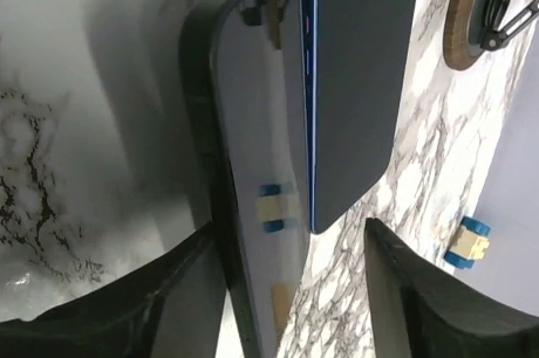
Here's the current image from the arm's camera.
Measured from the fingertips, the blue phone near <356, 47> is 76 millimeters away.
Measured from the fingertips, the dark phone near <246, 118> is 49 millimeters away.
